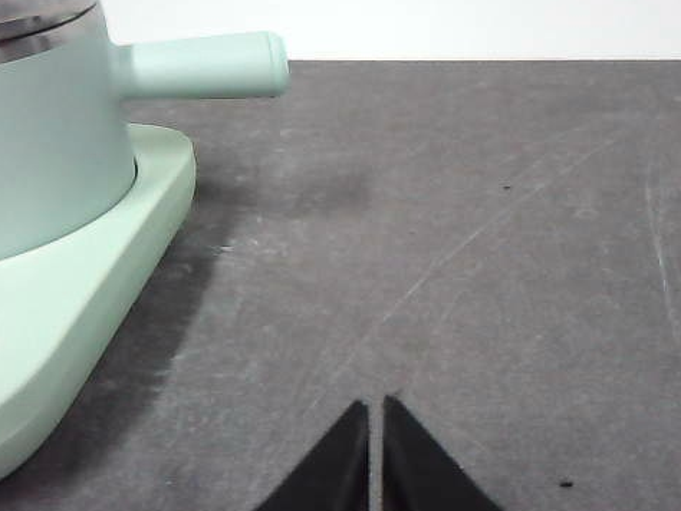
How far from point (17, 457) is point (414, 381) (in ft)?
0.519

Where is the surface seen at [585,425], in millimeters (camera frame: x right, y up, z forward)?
(103, -71, 266)

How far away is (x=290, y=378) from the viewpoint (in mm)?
297

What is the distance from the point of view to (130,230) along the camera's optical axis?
11.97 inches

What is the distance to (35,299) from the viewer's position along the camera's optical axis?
26.1cm

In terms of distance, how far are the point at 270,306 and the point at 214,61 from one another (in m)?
0.127

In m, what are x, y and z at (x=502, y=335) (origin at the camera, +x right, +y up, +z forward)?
(0.080, -0.039, 0.316)

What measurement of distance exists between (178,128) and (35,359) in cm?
35.0

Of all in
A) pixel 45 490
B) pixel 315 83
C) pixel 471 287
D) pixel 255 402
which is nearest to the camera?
pixel 45 490

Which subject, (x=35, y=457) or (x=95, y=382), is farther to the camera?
(x=95, y=382)

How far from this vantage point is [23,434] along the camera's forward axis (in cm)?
22.6

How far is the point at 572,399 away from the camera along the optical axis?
279 millimetres

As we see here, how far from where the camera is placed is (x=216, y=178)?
47.0cm

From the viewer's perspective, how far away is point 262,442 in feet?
0.871

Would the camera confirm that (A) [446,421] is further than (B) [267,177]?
No

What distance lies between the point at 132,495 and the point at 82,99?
167 mm

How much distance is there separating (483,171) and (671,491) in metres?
0.275

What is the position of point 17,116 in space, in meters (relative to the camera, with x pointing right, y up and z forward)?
(-0.127, 0.055, 0.265)

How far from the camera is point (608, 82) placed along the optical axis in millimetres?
621

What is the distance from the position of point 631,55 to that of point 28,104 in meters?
0.607

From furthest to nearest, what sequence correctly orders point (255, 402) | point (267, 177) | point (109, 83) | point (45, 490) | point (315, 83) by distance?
point (315, 83)
point (267, 177)
point (109, 83)
point (255, 402)
point (45, 490)

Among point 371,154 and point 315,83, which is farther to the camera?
point 315,83

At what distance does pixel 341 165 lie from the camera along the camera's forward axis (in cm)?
48.4
